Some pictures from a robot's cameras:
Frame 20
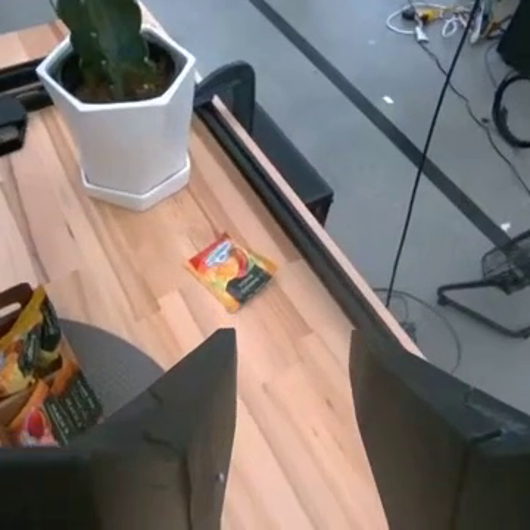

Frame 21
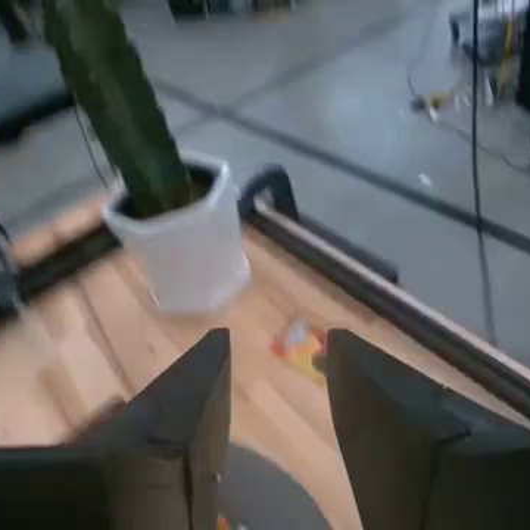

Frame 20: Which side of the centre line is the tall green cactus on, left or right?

Left

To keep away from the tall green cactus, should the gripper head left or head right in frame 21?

Right

